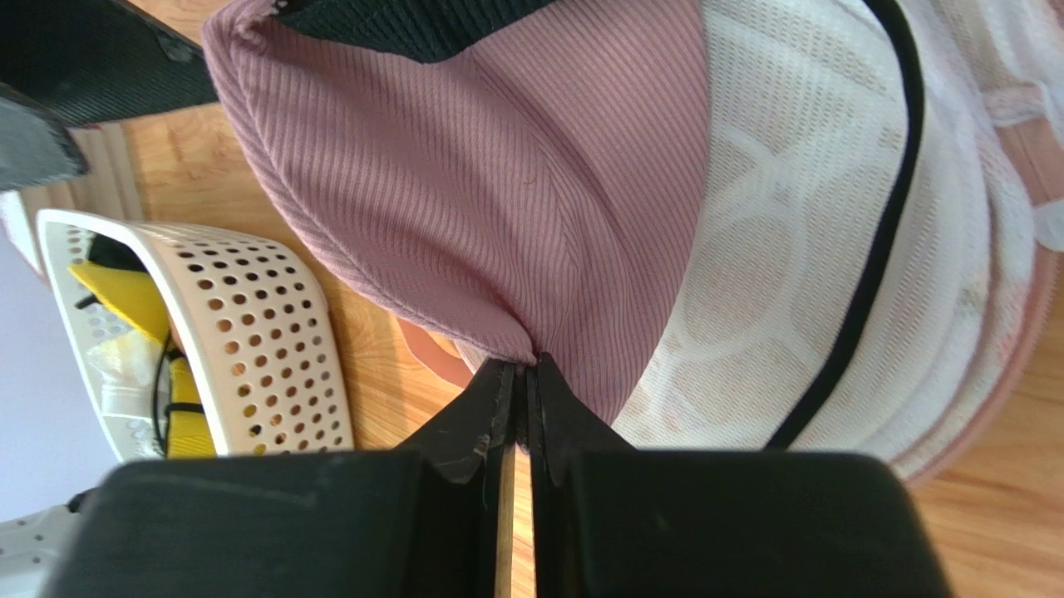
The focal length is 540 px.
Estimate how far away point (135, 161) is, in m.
0.511
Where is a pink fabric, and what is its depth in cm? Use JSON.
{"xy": [482, 177], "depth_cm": 14.0}
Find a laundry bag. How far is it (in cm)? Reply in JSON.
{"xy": [696, 193], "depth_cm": 15.2}
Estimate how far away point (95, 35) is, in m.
0.141
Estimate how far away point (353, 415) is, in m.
0.350
